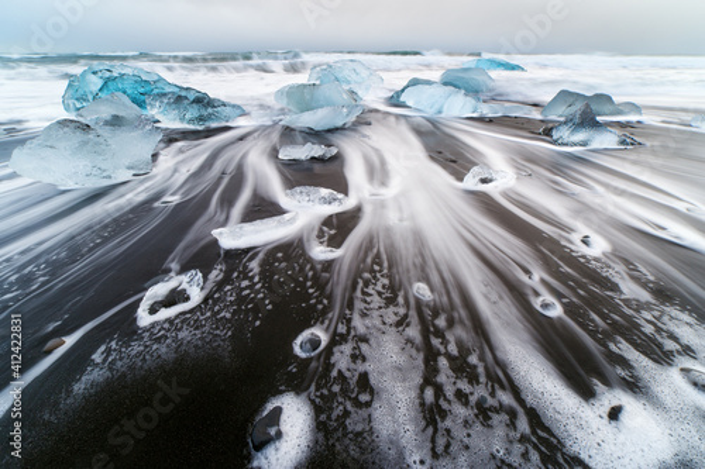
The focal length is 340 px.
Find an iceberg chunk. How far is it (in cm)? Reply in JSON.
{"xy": [147, 93], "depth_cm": 386.8}
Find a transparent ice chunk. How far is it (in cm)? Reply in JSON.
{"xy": [89, 152], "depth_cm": 204.4}
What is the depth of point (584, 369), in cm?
106.0
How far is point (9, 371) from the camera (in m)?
1.074
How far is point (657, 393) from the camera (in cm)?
100.2
